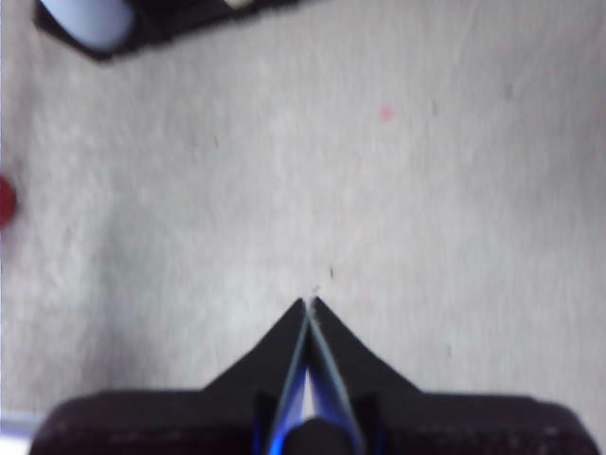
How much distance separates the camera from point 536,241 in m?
0.299

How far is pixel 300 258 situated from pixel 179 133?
0.587 ft

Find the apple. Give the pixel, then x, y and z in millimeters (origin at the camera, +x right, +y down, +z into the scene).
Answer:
(5,201), at (-337, -27, 473)

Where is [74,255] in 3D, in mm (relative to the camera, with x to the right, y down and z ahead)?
(-246, 30, 446)

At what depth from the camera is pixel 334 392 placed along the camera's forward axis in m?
0.086

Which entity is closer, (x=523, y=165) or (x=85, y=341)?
(x=523, y=165)

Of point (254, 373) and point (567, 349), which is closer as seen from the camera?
point (254, 373)

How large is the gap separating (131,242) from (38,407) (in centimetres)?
19.9

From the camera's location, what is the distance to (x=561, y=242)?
0.964 feet

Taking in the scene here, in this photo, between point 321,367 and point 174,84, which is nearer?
point 321,367

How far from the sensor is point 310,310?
0.389 feet

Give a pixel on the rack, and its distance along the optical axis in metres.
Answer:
(181, 23), 0.411 metres

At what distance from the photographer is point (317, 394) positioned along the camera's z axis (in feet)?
0.348

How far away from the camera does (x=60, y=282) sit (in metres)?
0.449

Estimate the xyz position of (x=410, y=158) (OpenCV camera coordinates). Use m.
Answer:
(0.079, -0.053, 0.337)

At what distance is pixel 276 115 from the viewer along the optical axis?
0.385 m

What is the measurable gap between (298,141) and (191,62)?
0.485ft

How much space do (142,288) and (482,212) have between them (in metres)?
0.311

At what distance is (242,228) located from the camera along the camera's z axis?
383 millimetres
